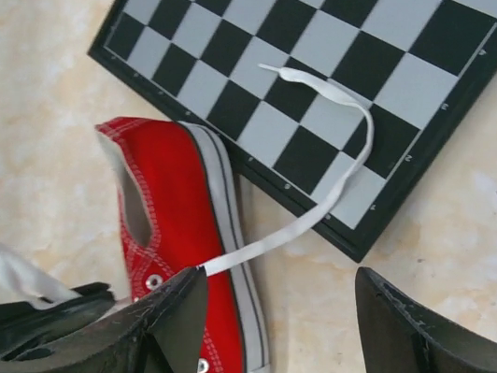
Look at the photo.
**If the photo is revealed on screen with an upward wipe, which of the white shoelace seen at x=220, y=263 or the shoe seen at x=168, y=157 shows up first?**
the white shoelace

**Pushing it toward the image centre, which direction does the shoe seen at x=168, y=157 go: left or right?**
right

